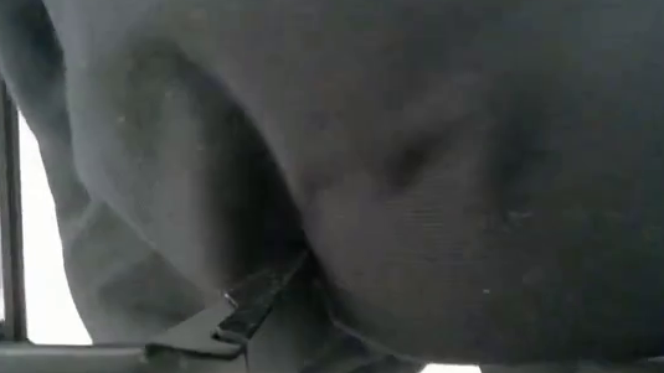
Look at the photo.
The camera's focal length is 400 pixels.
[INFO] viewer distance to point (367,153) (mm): 84
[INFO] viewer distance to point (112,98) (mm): 115
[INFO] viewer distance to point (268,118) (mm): 96
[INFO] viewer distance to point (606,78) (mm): 64
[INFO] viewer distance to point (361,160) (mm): 86
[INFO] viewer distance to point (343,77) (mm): 83
